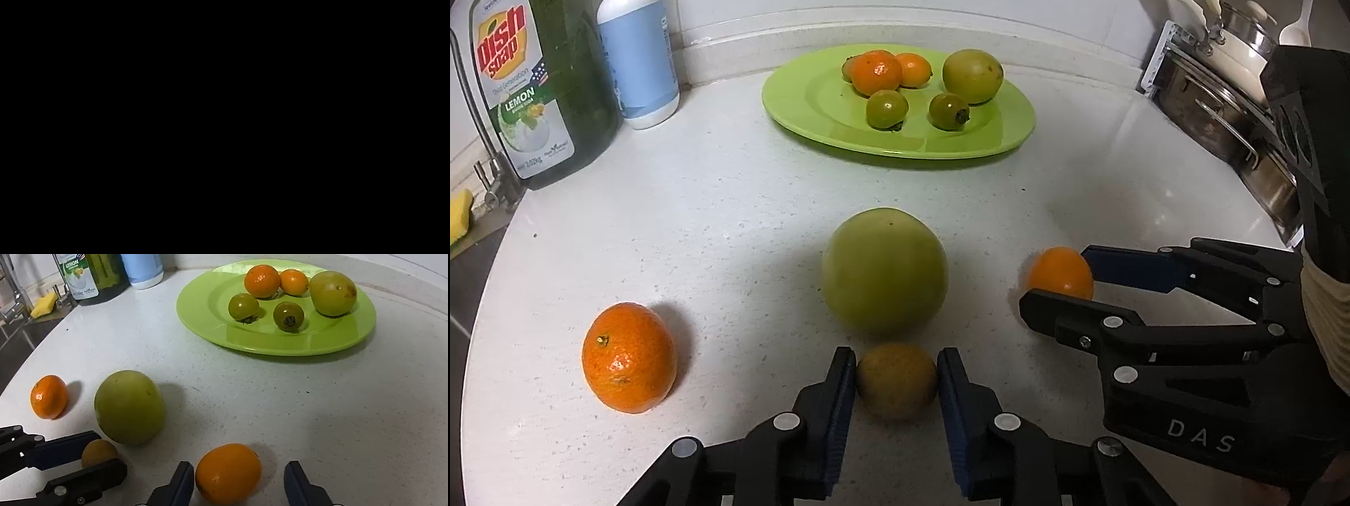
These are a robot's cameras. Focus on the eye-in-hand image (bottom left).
1. What is the depth value of the green plate located at x=206, y=325 (inches)? A rough figure will do. Tell me briefly.
Roughly 8 in.
2. Can the hand, opened 0.6 in, get around the smooth orange oval citrus located at x=228, y=473? True or false?
False
3. distance the smooth orange oval citrus located at x=228, y=473 and the green plate located at x=206, y=325
(Unit: inches) A rough figure will do. Answer in a sentence.
It's about 6 in.
